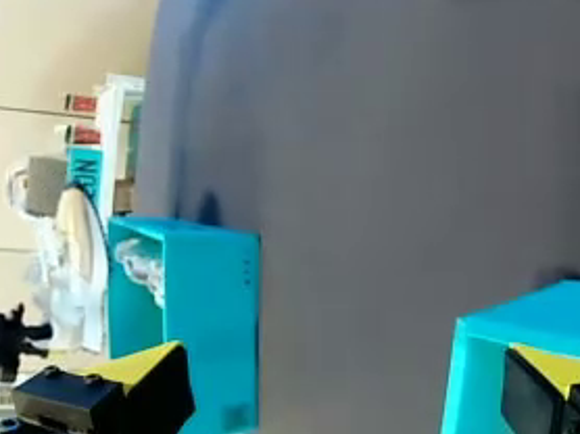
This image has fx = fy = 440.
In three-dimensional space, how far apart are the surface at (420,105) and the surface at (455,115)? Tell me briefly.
Somewhere around 4.2 centimetres.

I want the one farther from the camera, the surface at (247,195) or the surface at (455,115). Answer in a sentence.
The surface at (247,195), it's more distant.

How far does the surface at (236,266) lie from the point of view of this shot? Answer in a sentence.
I'd say 59.1 centimetres.

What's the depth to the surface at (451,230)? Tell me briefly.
Somewhere near 35.9 centimetres.

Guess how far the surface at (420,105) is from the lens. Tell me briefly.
Somewhere near 38.7 centimetres.

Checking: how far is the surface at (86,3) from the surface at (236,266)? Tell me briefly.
206.1 centimetres

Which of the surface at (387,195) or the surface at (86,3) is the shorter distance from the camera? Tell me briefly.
The surface at (387,195), by the look of it.

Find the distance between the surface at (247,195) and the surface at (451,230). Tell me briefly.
Estimated: 34.8 centimetres.

